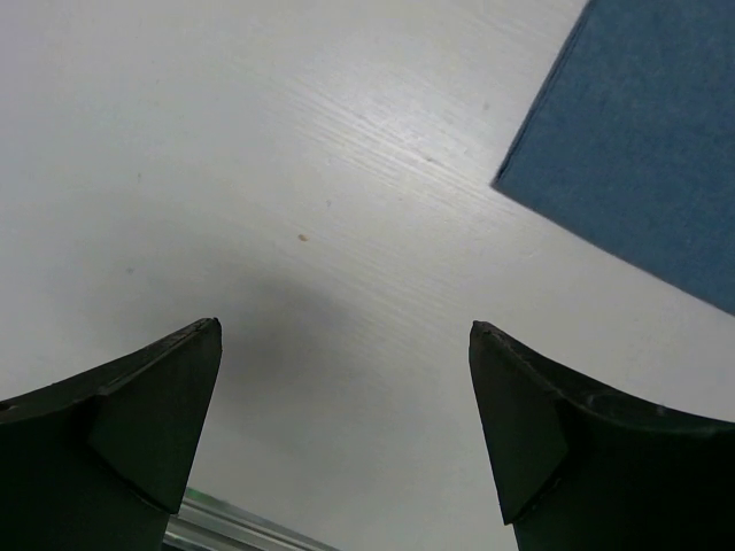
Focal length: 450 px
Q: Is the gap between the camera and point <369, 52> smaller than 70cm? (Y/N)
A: Y
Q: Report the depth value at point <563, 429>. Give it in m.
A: Close to 0.080m.
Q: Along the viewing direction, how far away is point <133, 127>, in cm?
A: Looks like 29.3cm.
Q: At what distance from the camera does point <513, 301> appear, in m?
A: It's about 0.325m away.
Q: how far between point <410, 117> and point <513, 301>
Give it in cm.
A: 14.8cm or so.
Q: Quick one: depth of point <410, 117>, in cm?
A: 30.0cm, roughly.
